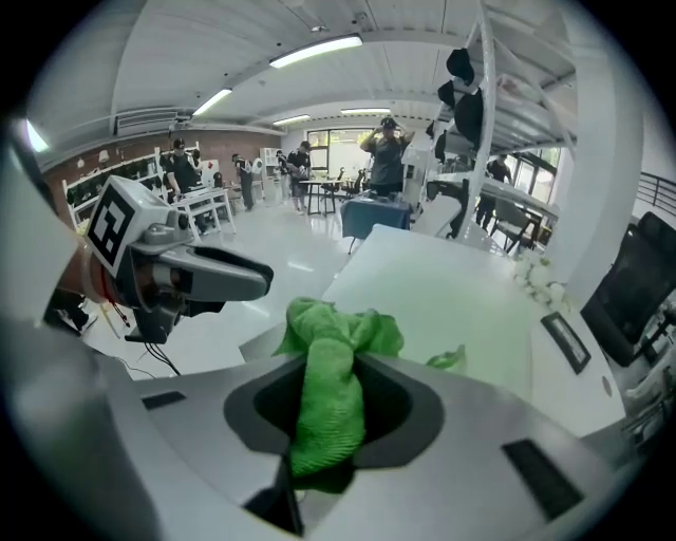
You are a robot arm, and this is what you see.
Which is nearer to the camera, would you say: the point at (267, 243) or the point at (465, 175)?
the point at (465, 175)
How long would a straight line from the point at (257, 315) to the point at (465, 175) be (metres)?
1.68m
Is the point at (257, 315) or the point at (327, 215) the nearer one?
the point at (257, 315)
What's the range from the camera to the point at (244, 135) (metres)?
3.49m
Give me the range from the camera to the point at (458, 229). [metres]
0.59m
